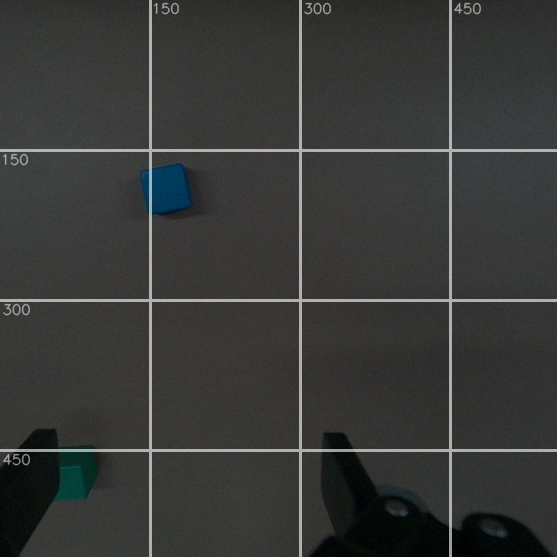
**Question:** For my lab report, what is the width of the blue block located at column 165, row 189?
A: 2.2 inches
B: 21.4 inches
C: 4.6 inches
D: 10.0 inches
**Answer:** A

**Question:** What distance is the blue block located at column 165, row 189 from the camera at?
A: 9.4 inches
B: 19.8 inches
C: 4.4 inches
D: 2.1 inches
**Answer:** B

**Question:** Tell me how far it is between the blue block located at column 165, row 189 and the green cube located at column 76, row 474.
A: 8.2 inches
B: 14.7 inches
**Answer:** B

